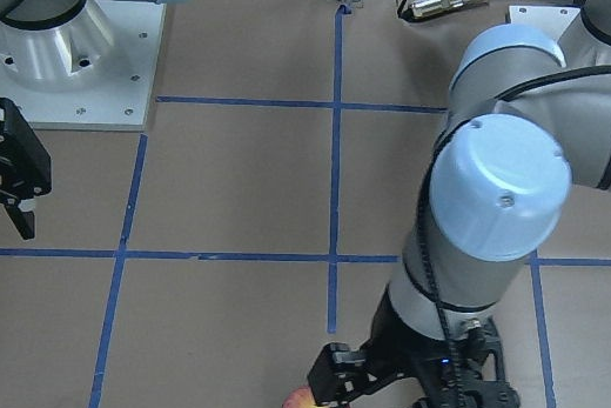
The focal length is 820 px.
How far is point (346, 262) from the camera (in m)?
0.967
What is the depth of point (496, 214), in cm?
45.8
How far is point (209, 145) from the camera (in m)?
1.044
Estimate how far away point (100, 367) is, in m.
0.891
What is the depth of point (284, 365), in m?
0.900
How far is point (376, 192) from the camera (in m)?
1.020
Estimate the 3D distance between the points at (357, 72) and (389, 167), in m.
0.174
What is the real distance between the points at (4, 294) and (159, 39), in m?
0.431
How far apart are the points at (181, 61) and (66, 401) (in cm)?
51.2
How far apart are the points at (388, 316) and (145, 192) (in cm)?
54.3
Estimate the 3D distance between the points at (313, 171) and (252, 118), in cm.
12.2
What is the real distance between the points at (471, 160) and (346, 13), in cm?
80.5
